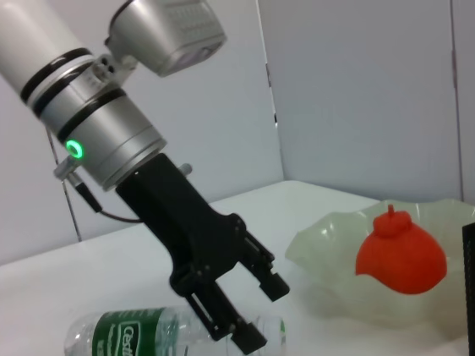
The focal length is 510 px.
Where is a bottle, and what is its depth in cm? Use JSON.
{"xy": [151, 346], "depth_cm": 40.2}
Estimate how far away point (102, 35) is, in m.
0.819
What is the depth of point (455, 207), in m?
0.562
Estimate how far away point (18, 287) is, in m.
0.689
